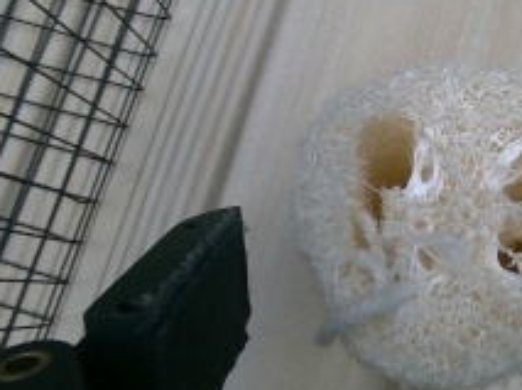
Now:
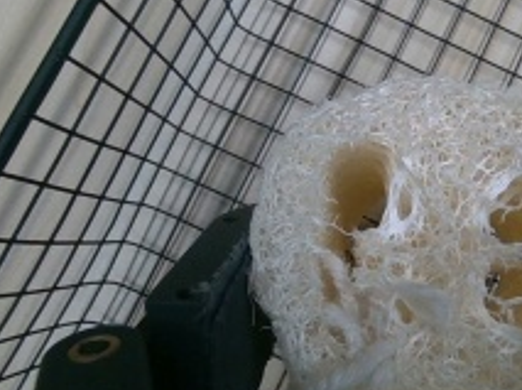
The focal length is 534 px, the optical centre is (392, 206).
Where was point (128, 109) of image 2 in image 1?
out of view
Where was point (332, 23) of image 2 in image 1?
out of view
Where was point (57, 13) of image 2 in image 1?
out of view
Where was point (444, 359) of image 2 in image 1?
moved
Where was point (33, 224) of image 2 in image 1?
out of view
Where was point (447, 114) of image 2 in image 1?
moved
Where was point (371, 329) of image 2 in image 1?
moved
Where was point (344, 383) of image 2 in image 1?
moved
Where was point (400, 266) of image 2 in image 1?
moved
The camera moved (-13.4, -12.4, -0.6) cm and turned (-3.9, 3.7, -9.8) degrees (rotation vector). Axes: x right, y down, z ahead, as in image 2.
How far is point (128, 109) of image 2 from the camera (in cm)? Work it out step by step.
In image 1: out of view, so can't triangulate
Depth ~ 17.2 cm
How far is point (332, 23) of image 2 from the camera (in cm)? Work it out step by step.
In image 1: out of view, so can't triangulate
Depth ~ 18.0 cm
